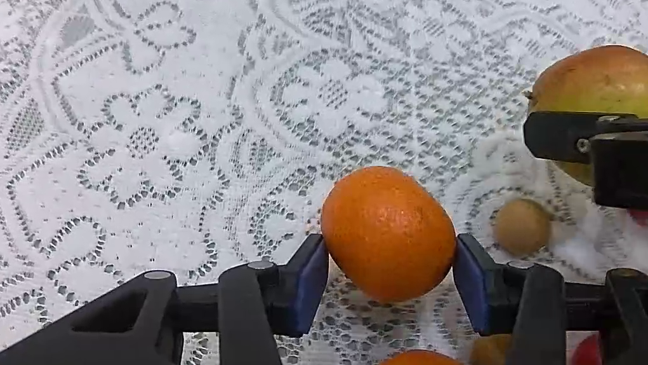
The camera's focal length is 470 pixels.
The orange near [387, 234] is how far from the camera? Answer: 13.3 centimetres.
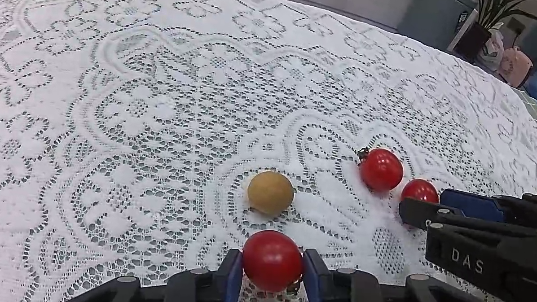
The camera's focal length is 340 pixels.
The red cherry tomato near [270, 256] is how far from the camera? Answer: 14.7 centimetres.
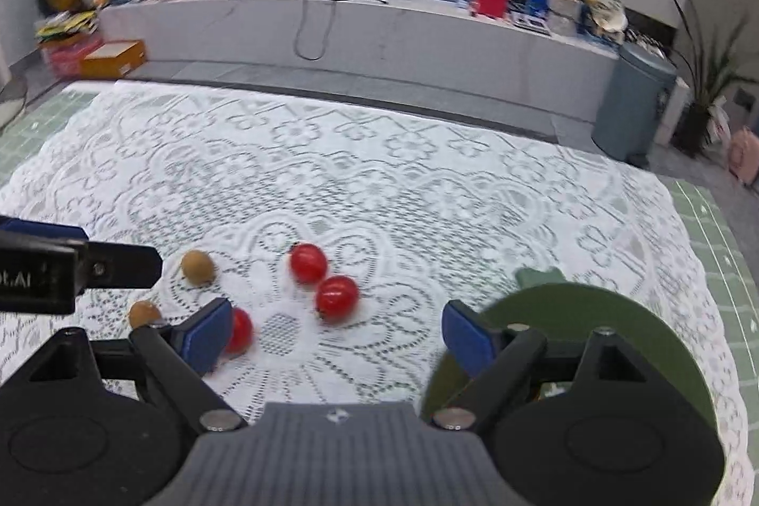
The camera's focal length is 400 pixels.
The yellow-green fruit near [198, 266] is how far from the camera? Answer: 30.4 centimetres.
